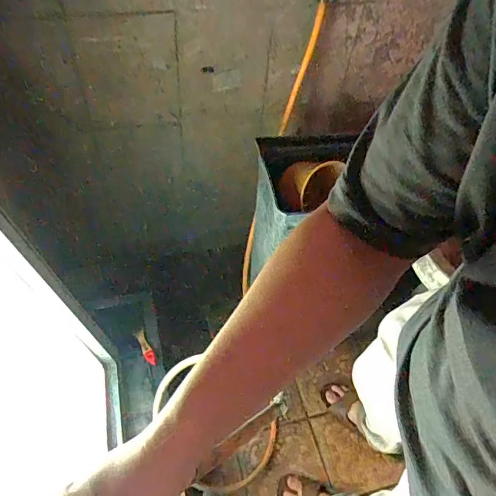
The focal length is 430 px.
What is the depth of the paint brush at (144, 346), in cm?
103.6
